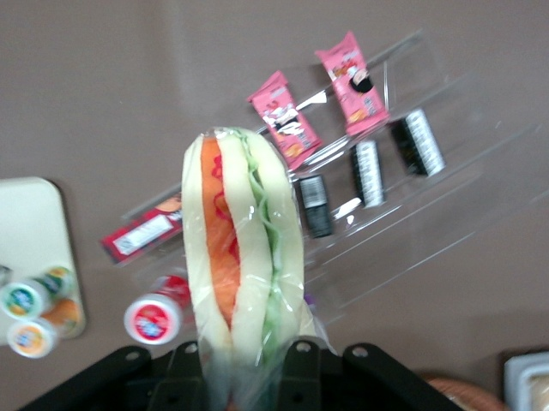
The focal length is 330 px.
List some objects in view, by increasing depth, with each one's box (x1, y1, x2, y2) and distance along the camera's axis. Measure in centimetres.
black snack bar: [390, 109, 445, 176]; 36.7 cm
white plastic container: [124, 276, 190, 345]; 36.8 cm
black snack bar: [351, 140, 384, 208]; 37.1 cm
black snack bar: [299, 176, 333, 238]; 37.6 cm
pink snack packet: [316, 31, 389, 135]; 42.9 cm
pink snack packet: [248, 71, 322, 170]; 44.4 cm
white plastic container: [8, 318, 59, 359]; 46.4 cm
clear plastic tray: [307, 127, 549, 309]; 51.2 cm
white tray: [0, 177, 85, 345]; 52.9 cm
brown wicker basket: [425, 377, 509, 411]; 53.0 cm

